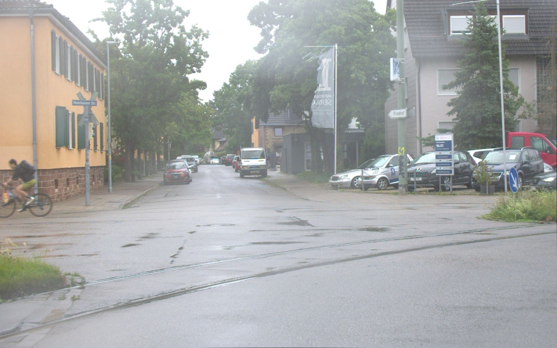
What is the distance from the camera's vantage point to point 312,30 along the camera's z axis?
53.5 meters

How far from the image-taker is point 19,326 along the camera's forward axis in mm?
9051

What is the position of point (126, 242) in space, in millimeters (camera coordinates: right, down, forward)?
(-2716, 1292, 18004)

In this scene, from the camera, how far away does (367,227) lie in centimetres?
2046

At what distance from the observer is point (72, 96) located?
38272 millimetres

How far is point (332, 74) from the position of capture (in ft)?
161

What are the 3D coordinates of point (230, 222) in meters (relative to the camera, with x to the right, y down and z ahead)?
(-1.06, 1.19, 22.83)

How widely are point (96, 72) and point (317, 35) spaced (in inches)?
486

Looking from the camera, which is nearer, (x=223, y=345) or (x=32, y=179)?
(x=223, y=345)

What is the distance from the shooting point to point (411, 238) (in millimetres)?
18005

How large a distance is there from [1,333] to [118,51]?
168ft

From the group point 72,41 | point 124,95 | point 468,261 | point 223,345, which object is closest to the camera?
point 223,345

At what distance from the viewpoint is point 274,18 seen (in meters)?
59.7

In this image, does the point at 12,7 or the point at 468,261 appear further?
the point at 12,7

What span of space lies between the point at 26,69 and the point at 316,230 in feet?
58.9

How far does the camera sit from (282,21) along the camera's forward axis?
189 feet

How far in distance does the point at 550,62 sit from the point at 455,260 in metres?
43.7

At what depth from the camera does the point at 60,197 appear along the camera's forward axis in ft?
115

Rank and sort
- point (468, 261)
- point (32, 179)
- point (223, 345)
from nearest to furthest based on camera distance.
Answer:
point (223, 345) → point (468, 261) → point (32, 179)

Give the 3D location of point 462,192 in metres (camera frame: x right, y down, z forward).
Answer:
(6.71, 0.79, 35.83)

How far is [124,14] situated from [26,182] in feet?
108

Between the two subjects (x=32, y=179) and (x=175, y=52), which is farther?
(x=175, y=52)

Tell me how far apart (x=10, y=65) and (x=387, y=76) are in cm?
2379
